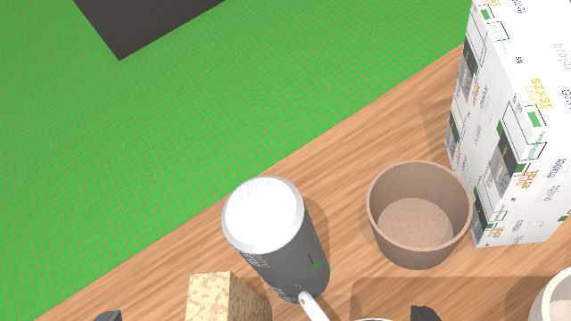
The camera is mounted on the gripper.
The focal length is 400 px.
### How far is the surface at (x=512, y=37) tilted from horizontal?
about 0 degrees

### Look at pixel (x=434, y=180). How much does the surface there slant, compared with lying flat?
about 86 degrees

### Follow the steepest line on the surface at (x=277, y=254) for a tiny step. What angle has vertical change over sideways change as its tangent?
about 89 degrees

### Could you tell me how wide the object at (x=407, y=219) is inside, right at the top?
about 72mm

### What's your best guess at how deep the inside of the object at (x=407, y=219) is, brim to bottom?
about 55mm

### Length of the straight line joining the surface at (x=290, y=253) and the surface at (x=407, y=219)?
about 151mm

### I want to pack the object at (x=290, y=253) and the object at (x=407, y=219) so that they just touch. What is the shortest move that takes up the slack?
about 41mm

